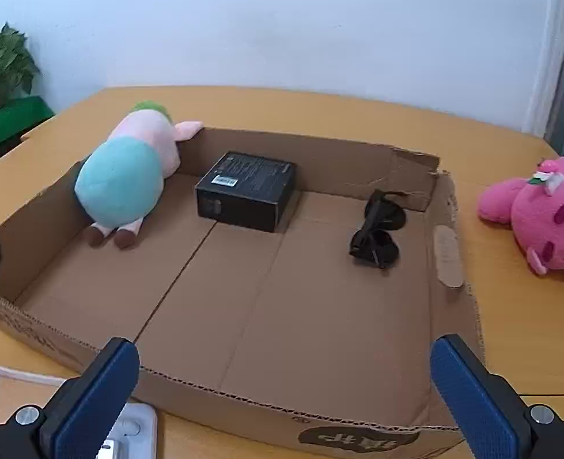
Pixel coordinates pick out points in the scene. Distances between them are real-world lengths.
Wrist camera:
pixel (14, 271) → pixel (352, 199) length:
430 millimetres
pixel (170, 221) depth estimate:
427 millimetres
line length pixel (356, 454) to pixel (66, 278):
338 millimetres
pixel (74, 190) depth value:
386 millimetres
camera range gap pixel (352, 199) over pixel (66, 278):
128 millimetres
pixel (14, 271) vs pixel (356, 454) farther:
pixel (14, 271)
depth reading for pixel (197, 209):
448 millimetres
